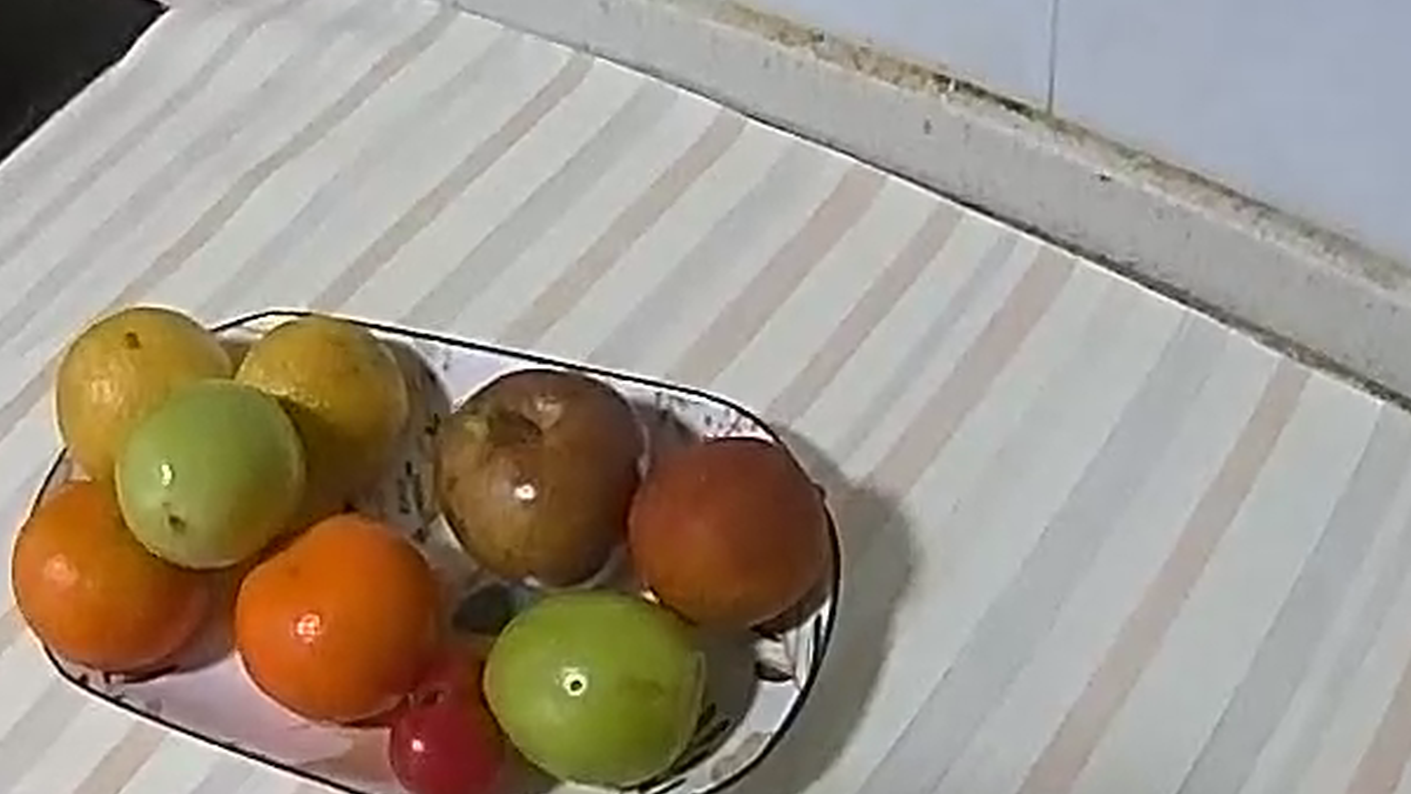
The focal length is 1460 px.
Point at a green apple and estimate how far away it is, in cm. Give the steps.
Position in the image: (588, 677)
Opposite edges: (484, 688), (703, 688)
Size in the image = 703 - 484 = 219 px
Actual size ≈ 5.9 cm
Distance from the camera = focal length * actual size / size in the image = 1460 * 5.9 / 219 = 39.3 cm
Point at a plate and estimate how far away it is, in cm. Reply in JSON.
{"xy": [757, 677], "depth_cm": 41.0}
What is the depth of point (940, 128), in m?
0.506
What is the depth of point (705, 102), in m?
0.575
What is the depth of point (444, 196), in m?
0.561
